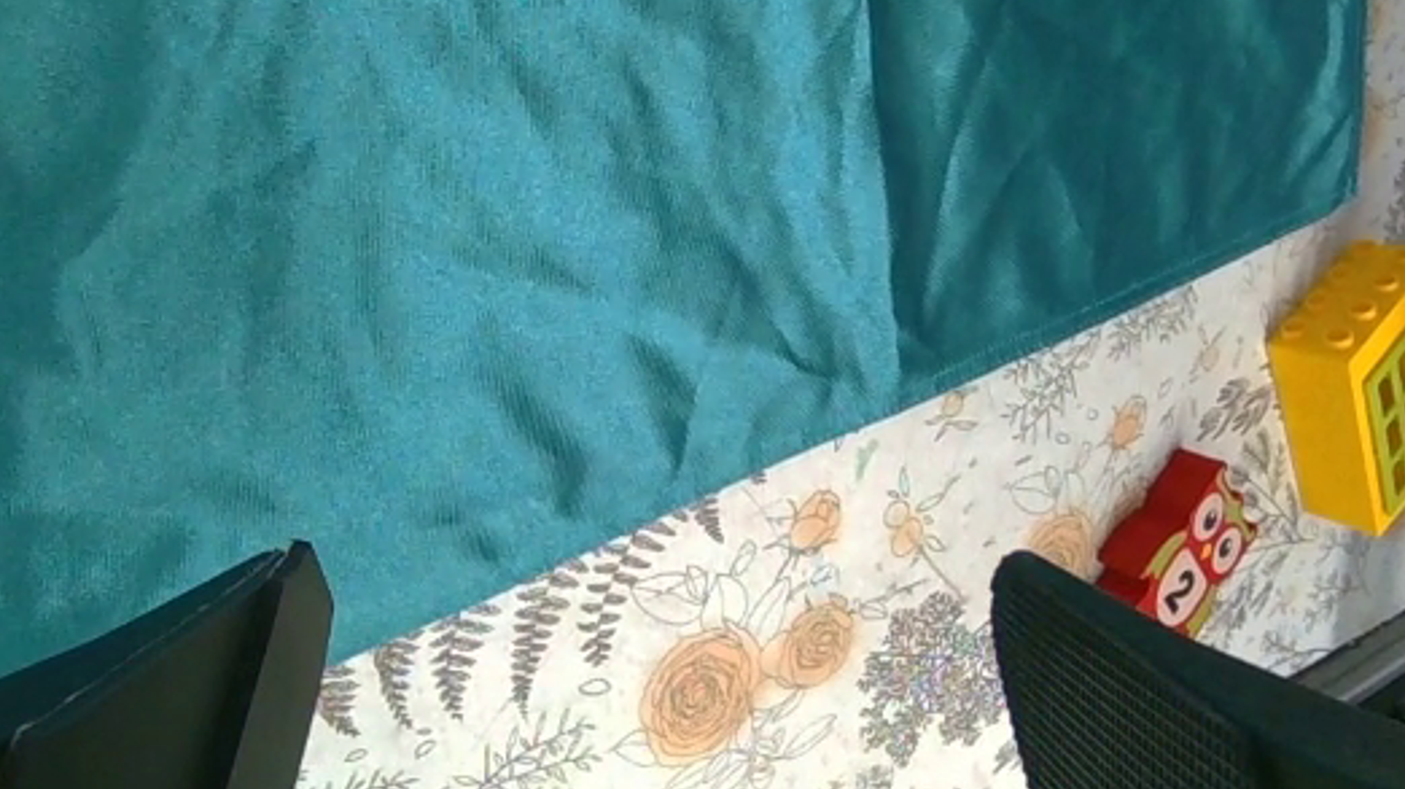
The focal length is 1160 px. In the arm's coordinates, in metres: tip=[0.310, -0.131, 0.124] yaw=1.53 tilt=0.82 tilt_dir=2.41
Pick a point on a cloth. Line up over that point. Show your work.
Cloth: at (222, 157)
Spot straight below the gripper: (353, 386)
Offset right in the image ≈ -0.022 m
Offset up in the image ≈ 0.047 m
Image right, in the arm's axes = (cos(yaw), sin(yaw)) = (cos(1.53), sin(1.53)) = (0.041, 0.999)
Image up, in the arm's axes = (-sin(yaw), cos(yaw)) = (-0.999, 0.041)
Move = offset right × image right + offset up × image up = -0.022 × (0.041, 0.999) + 0.047 × (-0.999, 0.041) = (-0.048, -0.020) m
New position = tip + move = (0.310, -0.131) + (-0.048, -0.020) = (0.262, -0.151) m
Length of the move = √((-0.048)² + (-0.020)²) = 0.052 m
Already lined up (within 0.02 m)? 0.052 ≥ 0.02, so no
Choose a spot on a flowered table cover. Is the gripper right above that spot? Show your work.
Flowered table cover: at (666, 758)
Spot straight below the gripper: (353, 386)
Offset right in the image ≈ 0.081 m
Offset up in the image ≈ -0.117 m
Image right, in the arm's axes = (cos(yaw), sin(yaw)) = (cos(1.53), sin(1.53)) = (0.041, 0.999)
Image up, in the arm's axes = (-sin(yaw), cos(yaw)) = (-0.999, 0.041)
Move = offset right × image right + offset up × image up = 0.081 × (0.041, 0.999) + (-0.117) × (-0.999, 0.041) = (0.120, 0.076) m
New position = tip + move = (0.310, -0.131) + (0.120, 0.076) = (0.430, -0.055) m
Length of the move = √(0.120² + 0.076²) = 0.142 m
Lined up (within 0.02 m)? 0.142 ≥ 0.02, so no
